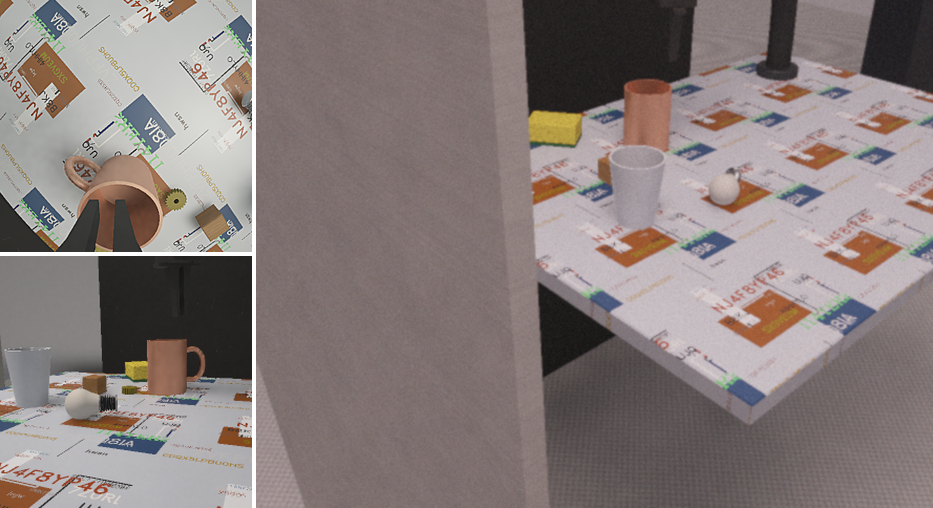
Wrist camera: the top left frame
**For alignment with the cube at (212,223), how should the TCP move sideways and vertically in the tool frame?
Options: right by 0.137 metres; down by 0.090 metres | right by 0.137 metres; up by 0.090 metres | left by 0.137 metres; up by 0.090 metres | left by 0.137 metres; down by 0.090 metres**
right by 0.137 metres; down by 0.090 metres

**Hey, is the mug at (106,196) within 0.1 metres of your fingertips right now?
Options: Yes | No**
No

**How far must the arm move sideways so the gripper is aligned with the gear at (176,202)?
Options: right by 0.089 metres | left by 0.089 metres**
right by 0.089 metres

